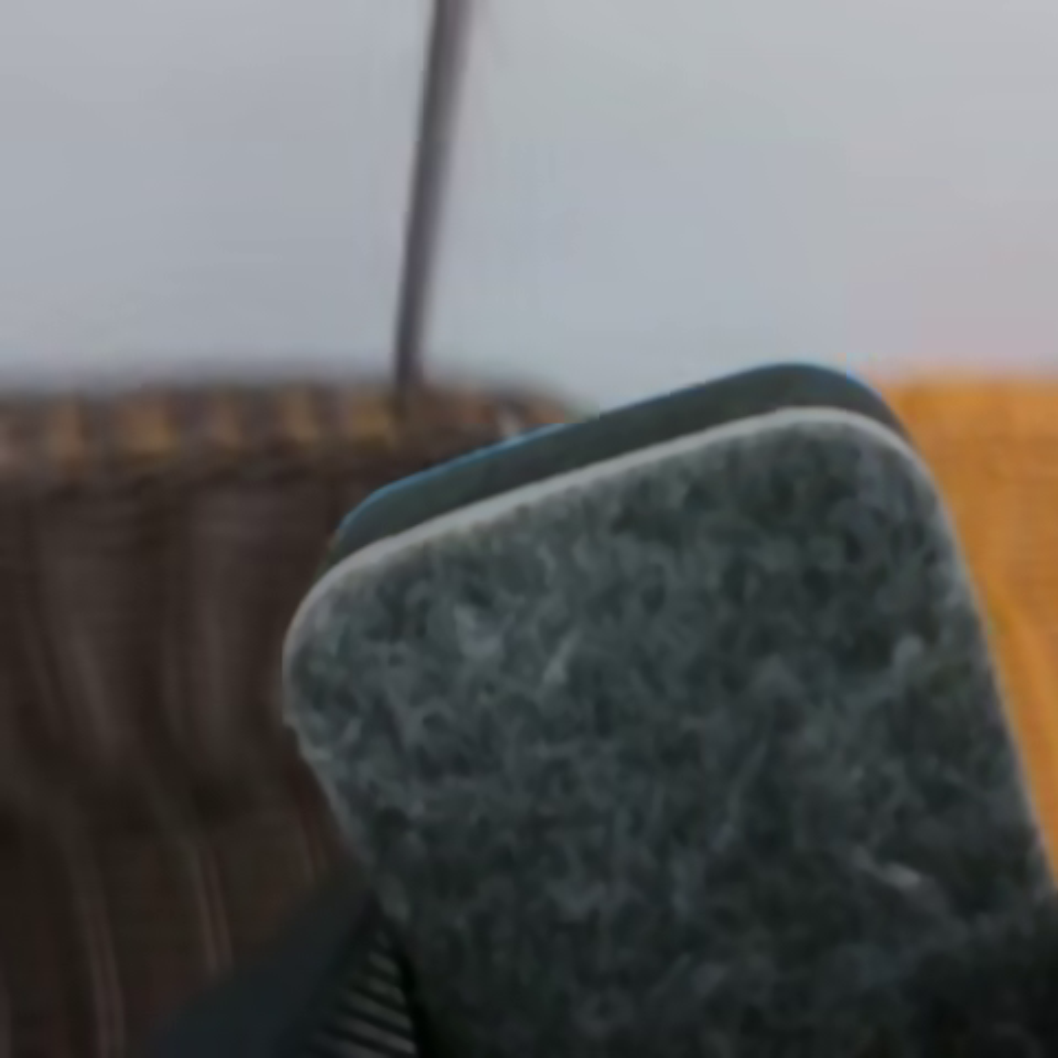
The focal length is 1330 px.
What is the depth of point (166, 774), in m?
0.285
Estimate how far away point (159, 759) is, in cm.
28.6
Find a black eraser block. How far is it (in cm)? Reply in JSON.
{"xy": [686, 752], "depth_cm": 10.0}
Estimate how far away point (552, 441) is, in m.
0.104
